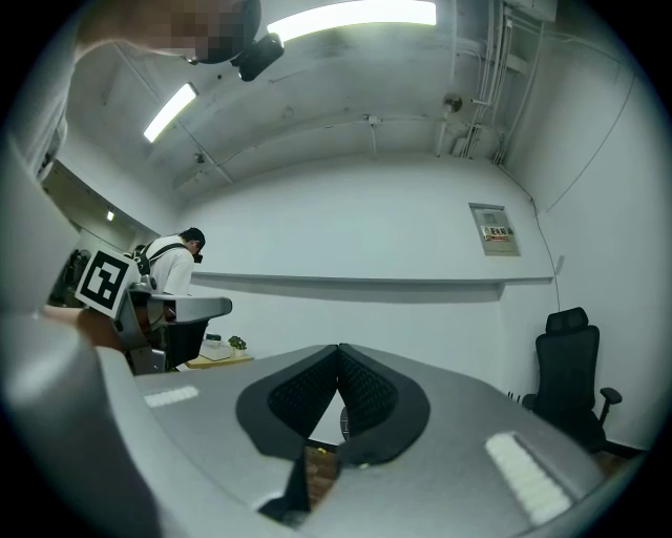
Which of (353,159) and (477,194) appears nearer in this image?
(477,194)

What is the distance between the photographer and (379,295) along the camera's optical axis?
1.242 metres

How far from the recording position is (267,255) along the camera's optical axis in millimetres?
1447

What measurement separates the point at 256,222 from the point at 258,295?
2.727ft

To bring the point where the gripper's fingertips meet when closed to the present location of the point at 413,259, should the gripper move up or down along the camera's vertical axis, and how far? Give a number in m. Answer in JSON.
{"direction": "up", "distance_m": 0.110}

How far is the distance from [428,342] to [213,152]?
368.7 cm

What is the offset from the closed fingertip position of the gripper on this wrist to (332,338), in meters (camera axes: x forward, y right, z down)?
(1.093, -0.037, 0.524)

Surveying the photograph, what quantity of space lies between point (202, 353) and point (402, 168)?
8.246 feet

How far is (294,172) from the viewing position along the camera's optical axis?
185.2 cm

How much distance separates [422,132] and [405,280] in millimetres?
1680

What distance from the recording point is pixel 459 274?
1.004m

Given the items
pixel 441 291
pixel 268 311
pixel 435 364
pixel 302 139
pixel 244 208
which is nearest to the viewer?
pixel 435 364

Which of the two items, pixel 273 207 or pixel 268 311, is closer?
pixel 268 311

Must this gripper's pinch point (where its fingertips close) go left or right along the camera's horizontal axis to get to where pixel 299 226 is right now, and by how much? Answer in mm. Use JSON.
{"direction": "left", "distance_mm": 360}

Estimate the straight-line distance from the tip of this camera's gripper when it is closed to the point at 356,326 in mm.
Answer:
1176

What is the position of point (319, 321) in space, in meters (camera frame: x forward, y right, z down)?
(1.273, -0.150, 0.452)

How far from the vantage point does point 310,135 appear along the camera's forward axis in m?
1.558

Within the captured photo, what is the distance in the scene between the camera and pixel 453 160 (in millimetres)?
1402

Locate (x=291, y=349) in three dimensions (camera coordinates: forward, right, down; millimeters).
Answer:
(1234, -396, 706)

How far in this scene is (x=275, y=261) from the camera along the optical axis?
4.592 ft

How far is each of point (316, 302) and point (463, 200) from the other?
1663mm

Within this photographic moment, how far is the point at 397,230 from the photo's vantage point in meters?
1.241

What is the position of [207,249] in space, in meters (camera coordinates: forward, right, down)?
(1.749, -1.726, -0.226)

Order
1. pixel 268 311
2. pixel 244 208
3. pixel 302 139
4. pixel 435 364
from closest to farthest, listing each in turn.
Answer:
pixel 435 364 → pixel 268 311 → pixel 302 139 → pixel 244 208

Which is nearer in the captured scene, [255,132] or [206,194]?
[255,132]

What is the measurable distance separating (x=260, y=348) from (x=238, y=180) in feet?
8.377

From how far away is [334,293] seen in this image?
133.0 cm
